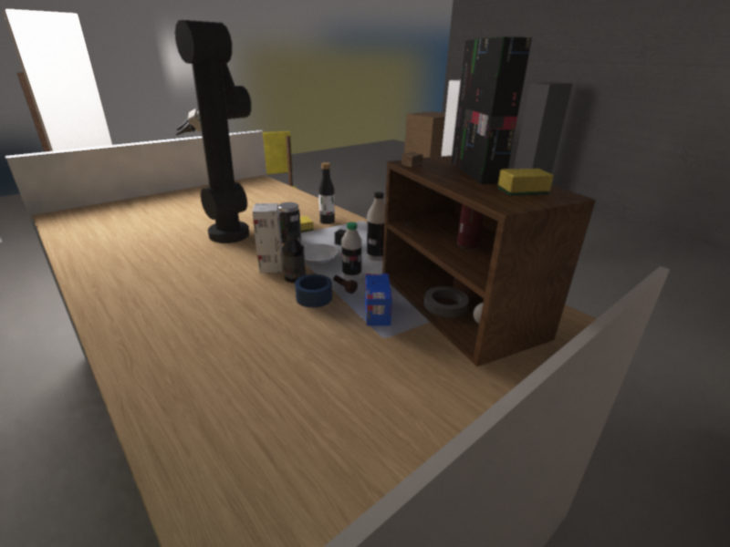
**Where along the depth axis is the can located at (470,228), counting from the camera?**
96 centimetres

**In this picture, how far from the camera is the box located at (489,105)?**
83 centimetres

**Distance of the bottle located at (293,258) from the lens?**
115 centimetres

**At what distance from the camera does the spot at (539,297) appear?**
87 centimetres

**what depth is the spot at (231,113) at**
143 centimetres

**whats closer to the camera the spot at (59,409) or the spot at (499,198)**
the spot at (499,198)

